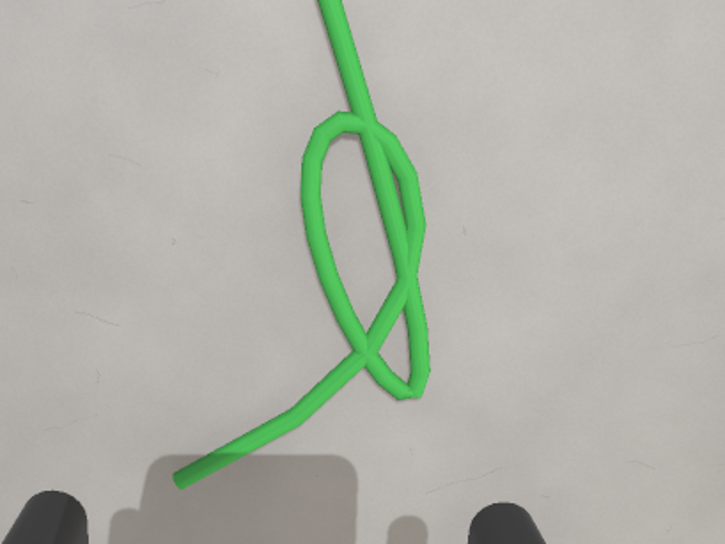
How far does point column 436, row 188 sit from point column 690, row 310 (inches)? That's roughly 3.2 inches.
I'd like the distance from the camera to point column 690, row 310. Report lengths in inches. I'd estimate 8.7 inches.
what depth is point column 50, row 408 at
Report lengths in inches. Somewhere near 8.3 inches.
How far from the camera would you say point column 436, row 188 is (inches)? Its depth is about 8.0 inches.
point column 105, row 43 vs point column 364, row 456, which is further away Point column 364, row 456 is the farther one.
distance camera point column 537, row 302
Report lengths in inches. That's 8.5 inches.
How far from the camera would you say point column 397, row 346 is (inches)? Estimated at 8.5 inches.
